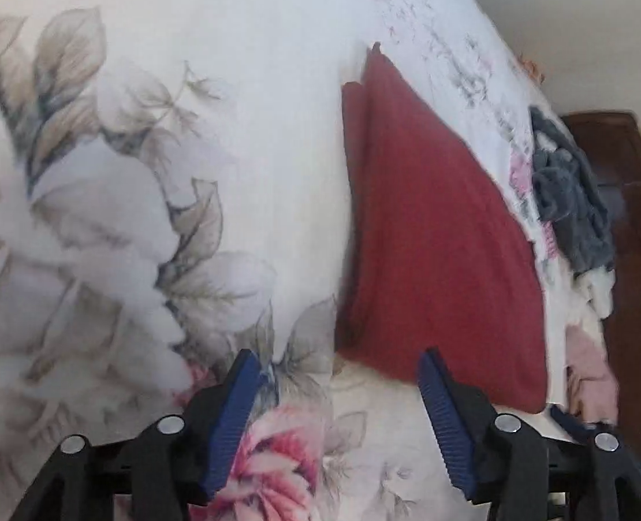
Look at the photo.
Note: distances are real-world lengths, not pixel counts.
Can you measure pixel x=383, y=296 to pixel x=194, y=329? About 11.3 centimetres
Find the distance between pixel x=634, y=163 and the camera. About 112.4 centimetres
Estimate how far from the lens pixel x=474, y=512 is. About 26.5 centimetres
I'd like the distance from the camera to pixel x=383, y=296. About 20.2 centimetres
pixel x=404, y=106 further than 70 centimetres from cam No
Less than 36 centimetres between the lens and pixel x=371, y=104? Yes
